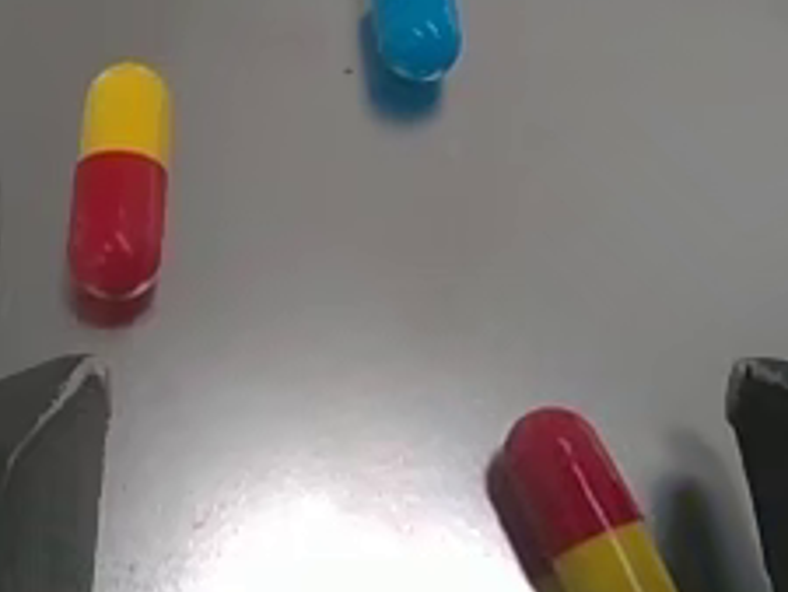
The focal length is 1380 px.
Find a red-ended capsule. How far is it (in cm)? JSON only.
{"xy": [117, 204], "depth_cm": 10.8}
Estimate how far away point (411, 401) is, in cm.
10.8
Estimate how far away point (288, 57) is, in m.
0.124
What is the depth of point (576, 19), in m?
0.130
